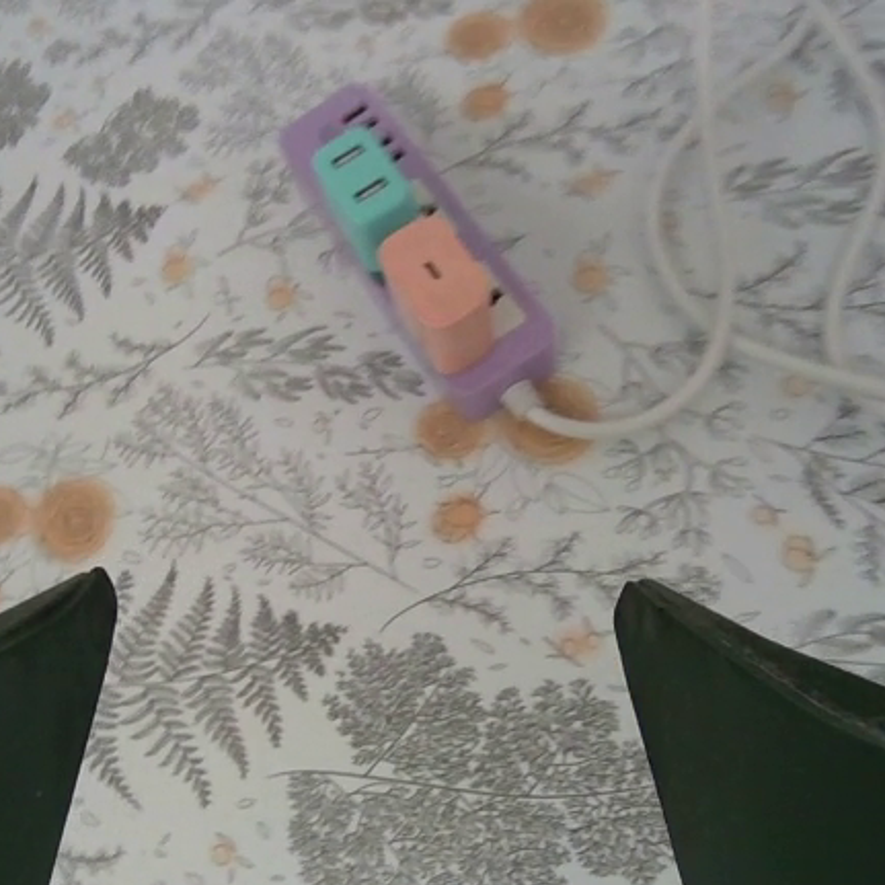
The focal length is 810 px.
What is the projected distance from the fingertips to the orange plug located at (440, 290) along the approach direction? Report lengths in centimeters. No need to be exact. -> 15 centimeters
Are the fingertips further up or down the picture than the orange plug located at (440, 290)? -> down
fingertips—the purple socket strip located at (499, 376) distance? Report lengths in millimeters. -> 182 millimeters
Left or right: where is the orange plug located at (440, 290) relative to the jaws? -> right
